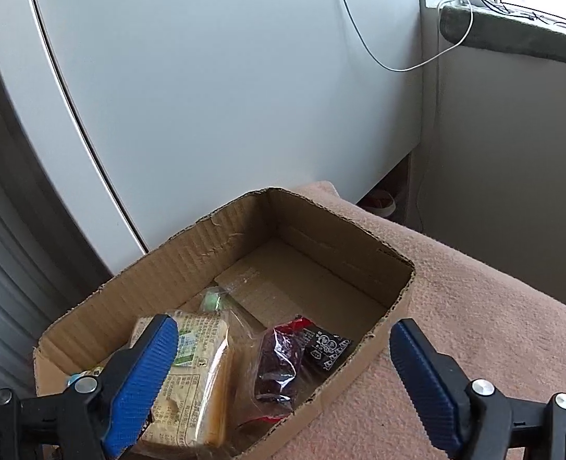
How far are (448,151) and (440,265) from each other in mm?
486

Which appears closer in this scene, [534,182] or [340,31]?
[340,31]

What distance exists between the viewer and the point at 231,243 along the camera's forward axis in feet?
0.97

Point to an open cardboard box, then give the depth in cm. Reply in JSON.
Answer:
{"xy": [332, 230], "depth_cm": 25.6}

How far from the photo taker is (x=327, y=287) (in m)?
0.27

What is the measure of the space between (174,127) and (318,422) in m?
0.26

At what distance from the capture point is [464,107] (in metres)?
0.55

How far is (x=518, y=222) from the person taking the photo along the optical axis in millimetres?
577

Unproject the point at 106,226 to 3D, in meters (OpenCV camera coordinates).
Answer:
(-0.148, -0.004, 0.240)

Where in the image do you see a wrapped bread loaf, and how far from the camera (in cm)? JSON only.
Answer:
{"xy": [196, 391], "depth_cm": 18.2}

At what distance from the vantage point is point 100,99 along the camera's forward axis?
20.3 centimetres

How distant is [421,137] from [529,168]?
0.867 ft

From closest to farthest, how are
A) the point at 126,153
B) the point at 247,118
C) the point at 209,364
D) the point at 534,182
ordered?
1. the point at 209,364
2. the point at 126,153
3. the point at 247,118
4. the point at 534,182

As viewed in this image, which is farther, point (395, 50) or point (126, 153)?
point (395, 50)

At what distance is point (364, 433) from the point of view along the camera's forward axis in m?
0.18

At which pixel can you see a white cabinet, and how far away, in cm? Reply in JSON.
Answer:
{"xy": [201, 63], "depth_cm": 25.4}

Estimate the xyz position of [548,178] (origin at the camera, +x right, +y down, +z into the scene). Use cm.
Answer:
(53.0, -10.6, 47.3)

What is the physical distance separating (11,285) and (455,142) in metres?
0.83

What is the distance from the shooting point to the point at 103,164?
0.743 ft

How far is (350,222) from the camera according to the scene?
0.23 m
